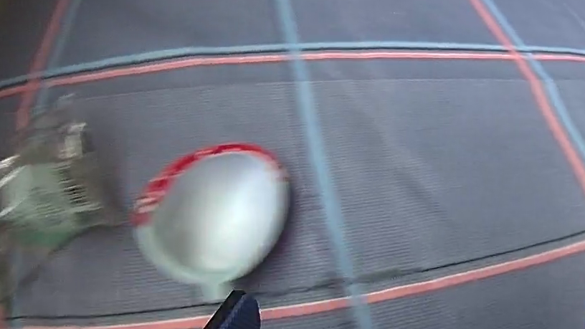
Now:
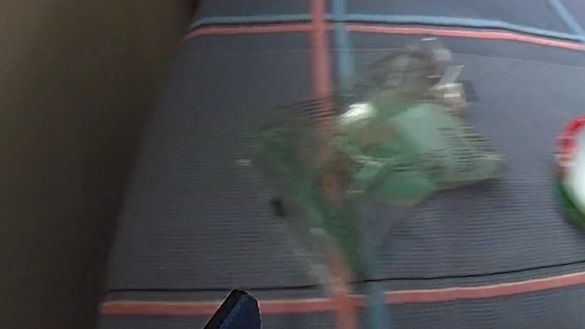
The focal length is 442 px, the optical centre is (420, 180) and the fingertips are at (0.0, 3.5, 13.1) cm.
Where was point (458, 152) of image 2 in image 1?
[44, 208]
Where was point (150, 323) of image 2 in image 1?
out of view
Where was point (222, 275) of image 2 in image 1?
out of view
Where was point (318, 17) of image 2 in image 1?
[34, 76]
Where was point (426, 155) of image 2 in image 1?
[17, 214]
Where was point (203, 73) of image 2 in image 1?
out of view
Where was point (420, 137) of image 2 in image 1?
[10, 199]
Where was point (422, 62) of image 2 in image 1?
[58, 118]
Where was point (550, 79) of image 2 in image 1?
[229, 103]
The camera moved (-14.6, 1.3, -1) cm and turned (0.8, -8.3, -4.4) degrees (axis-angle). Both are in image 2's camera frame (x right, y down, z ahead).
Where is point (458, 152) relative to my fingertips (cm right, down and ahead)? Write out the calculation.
Match in image 1: (44, 208)
Lens distortion: too large to triangulate
Estimated depth ~ 16.1 cm
Right of the camera = (x - centre x) * depth / focal length = (458 - 420) * 16.1 / 442 = 1.4 cm
Down from the camera = (y - centre y) * depth / focal length = (152 - 180) * 16.1 / 442 = -1.0 cm
From the fingertips = (right, down, depth) - fingertips = (1.4, -1.0, 16.1) - (0.0, 3.5, 13.1) = (1.4, -4.5, 3.0) cm
Between the fingers? no
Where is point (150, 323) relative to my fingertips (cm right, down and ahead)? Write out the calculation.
Match in image 1: out of view, so can't triangulate
Estimated depth ~ 13.3 cm
Right of the camera ~ -9.8 cm
Down from the camera ~ 5.2 cm
From the fingertips = (right, down, depth) - fingertips = (-9.8, 5.2, 13.3) - (0.0, 3.5, 13.1) = (-9.8, 1.7, 0.2) cm
Between the fingers? no
